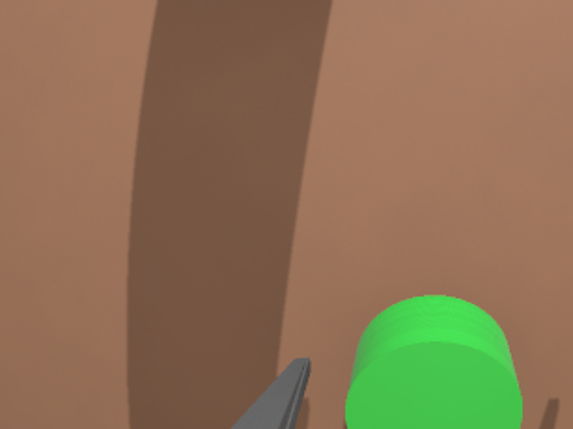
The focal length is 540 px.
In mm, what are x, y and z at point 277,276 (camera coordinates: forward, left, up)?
(146, 3, -17)

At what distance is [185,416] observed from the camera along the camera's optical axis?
0.170m

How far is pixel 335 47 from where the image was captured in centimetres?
12.5

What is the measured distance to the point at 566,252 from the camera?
12.5 centimetres

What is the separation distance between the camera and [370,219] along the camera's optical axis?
13.5cm

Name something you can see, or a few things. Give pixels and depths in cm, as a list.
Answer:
- cylinder (433, 390): 11.9 cm

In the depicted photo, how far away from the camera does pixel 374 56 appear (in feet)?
0.405

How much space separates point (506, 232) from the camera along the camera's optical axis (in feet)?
0.420

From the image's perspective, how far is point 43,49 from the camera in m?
0.143

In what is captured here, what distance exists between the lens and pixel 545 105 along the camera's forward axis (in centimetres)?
11.7
